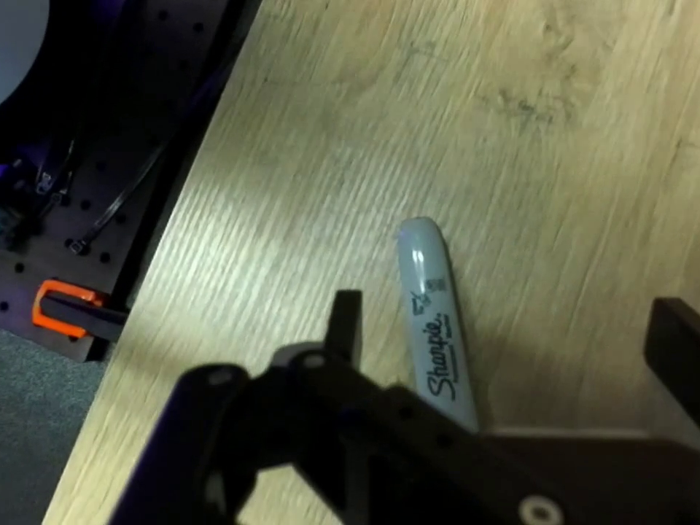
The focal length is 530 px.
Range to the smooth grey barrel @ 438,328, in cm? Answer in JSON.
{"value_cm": 20.9}

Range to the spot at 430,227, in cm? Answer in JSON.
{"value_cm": 21.9}

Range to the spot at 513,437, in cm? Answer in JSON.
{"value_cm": 9.3}

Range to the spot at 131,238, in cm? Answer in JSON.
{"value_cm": 32.4}

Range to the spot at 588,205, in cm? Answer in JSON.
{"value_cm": 21.4}

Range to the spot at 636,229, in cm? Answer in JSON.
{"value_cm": 21.0}

